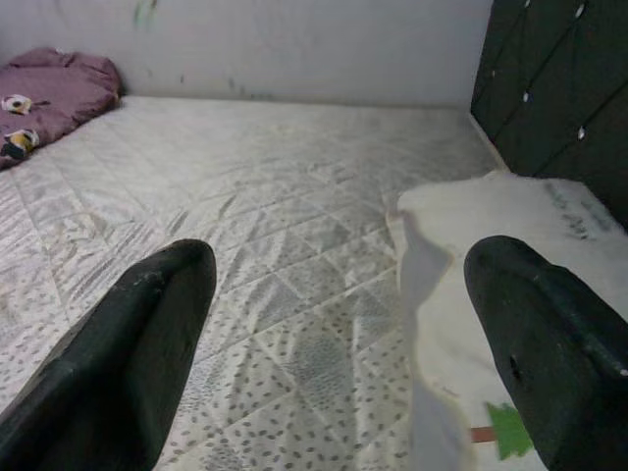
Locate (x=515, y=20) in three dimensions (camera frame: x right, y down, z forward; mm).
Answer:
(485, -527, 968)

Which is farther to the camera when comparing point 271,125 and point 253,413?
point 271,125

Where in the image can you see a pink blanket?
(54, 88)

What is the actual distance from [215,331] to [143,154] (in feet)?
2.164

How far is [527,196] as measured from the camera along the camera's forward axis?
1.728 ft

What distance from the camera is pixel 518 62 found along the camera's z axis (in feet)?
3.086

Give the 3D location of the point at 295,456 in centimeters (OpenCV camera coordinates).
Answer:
(-2.2, 22.8, 41.0)

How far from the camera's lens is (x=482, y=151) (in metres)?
1.048

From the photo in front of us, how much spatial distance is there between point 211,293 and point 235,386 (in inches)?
16.11

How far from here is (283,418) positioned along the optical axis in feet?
1.456

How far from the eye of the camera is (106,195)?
849 mm

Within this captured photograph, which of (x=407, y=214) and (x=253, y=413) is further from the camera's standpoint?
(x=407, y=214)

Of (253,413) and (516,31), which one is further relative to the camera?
(516,31)

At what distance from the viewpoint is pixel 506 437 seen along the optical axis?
293 millimetres

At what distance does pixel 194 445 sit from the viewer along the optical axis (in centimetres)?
41.5

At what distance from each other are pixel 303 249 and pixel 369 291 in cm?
14.5

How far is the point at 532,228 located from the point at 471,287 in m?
0.413

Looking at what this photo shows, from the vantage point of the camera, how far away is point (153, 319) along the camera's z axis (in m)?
0.067
